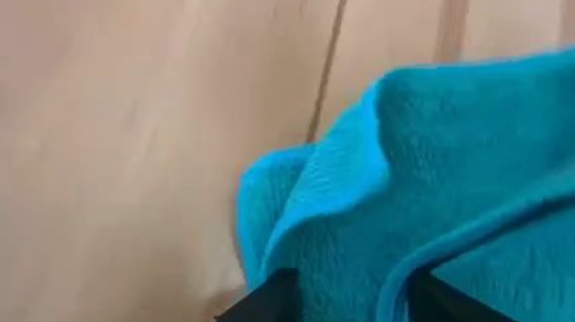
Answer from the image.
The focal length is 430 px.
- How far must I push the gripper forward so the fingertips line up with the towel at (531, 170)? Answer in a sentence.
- Projected onto the approach axis, the distance from the fingertips to the towel at (531, 170) comes to 0.029 m.
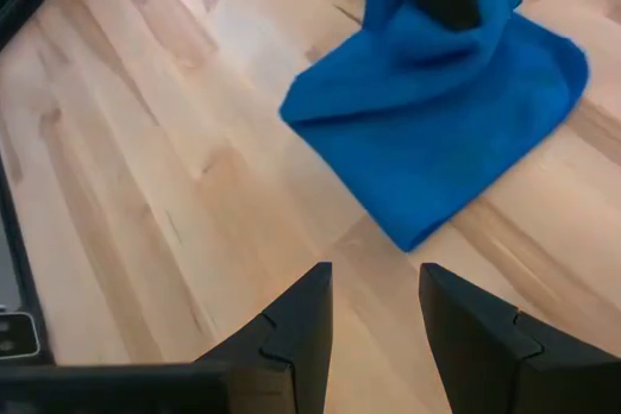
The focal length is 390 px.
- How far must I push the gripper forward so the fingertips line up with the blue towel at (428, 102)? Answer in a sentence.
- Projected onto the approach axis, the distance from the fingertips to the blue towel at (428, 102) comes to 0.157 m.
